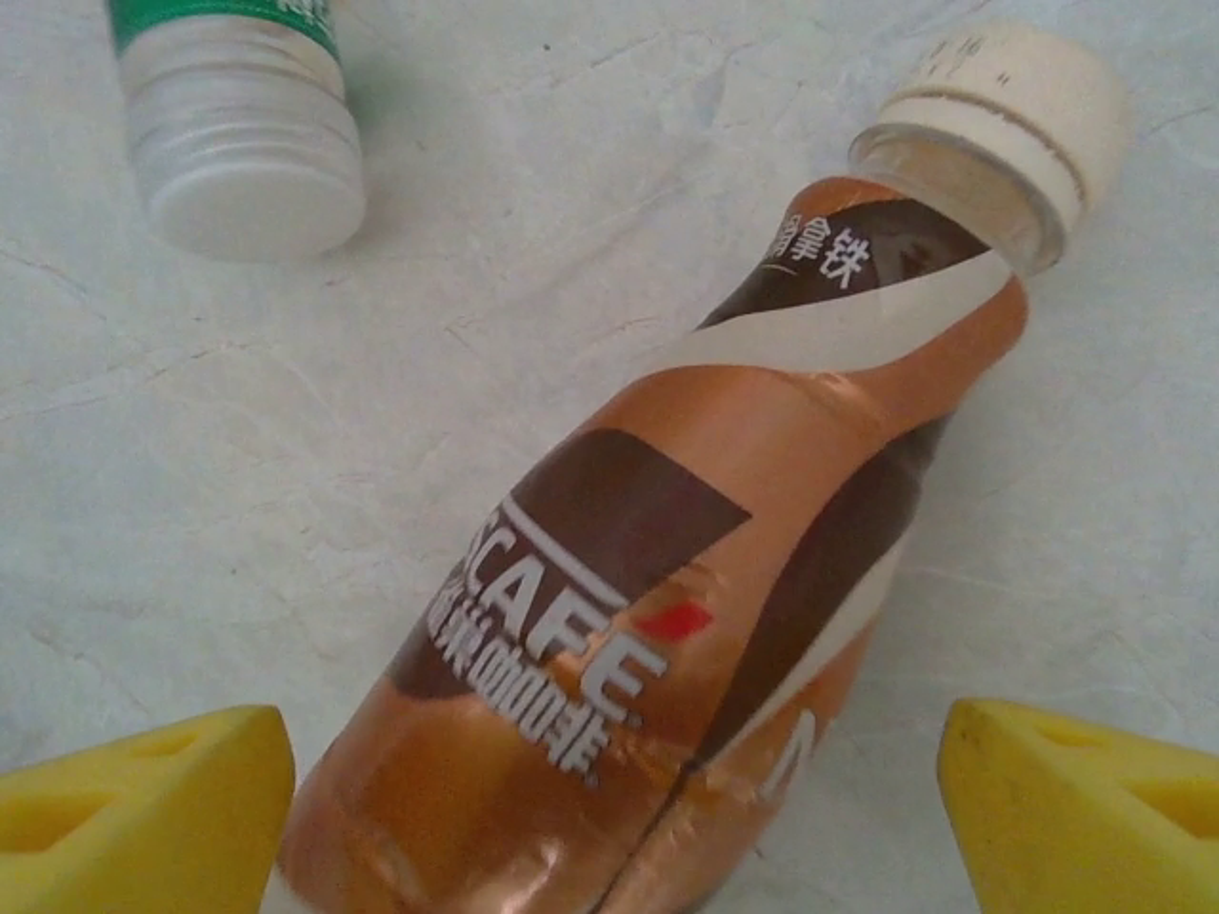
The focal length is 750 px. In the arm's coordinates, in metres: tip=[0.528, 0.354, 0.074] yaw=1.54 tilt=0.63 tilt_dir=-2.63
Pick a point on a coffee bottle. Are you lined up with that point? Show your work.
Coffee bottle: pixel (705, 551)
Spot straight below the gripper: (612, 741)
Gap right in the image ≈ 0.012 m
Gap up in the image ≈ 0.023 m
Image right, in the arm's axes = (cos(yaw), sin(yaw)) = (cos(1.54), sin(1.54)) = (0.031, 1.000)
Image up, in the arm's axes = (-sin(yaw), cos(yaw)) = (-1.000, 0.031)
Move = gap right × image right + gap up × image up = 0.012 × (0.031, 1.000) + 0.023 × (-1.000, 0.031) = (-0.023, 0.013) m
Target = tip + move = (0.528, 0.354) + (-0.023, 0.013) = (0.505, 0.367) m
Length of the move = √((-0.023)² + 0.013²) = 0.026 m
Lined up (within 0.02 m)? 0.026 ≥ 0.02, so no
